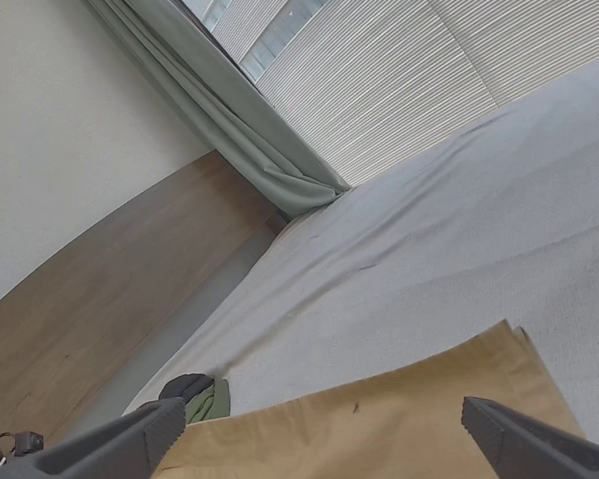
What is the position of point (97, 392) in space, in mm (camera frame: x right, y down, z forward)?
(-587, 427, 706)

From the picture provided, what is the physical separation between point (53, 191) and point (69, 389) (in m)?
0.641

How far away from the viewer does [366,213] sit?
71.4 centimetres

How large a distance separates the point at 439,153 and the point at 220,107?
829mm

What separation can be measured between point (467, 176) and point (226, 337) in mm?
588

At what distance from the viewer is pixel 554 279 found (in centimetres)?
19.5

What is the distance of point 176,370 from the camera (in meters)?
0.679

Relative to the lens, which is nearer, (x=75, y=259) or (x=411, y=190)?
(x=411, y=190)

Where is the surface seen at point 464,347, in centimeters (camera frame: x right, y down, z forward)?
(11.5, 7.6, 18.4)

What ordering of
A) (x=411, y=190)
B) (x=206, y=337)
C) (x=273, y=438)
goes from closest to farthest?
1. (x=273, y=438)
2. (x=411, y=190)
3. (x=206, y=337)

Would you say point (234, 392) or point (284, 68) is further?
point (284, 68)

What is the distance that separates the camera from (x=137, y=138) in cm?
111.6

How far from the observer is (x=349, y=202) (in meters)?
0.933

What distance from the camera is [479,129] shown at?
0.663 metres

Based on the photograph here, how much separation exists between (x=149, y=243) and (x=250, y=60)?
0.841 m

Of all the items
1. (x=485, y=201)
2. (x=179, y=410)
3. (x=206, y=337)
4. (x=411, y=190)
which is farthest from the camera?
(x=206, y=337)

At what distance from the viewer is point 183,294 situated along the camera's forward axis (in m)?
0.983

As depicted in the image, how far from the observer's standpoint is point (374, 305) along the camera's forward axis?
0.366m

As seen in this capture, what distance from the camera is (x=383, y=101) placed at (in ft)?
3.231

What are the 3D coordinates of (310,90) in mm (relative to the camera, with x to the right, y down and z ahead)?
(36, -576, 1098)

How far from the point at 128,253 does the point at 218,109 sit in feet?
2.071

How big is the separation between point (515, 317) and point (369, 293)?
21.5 cm
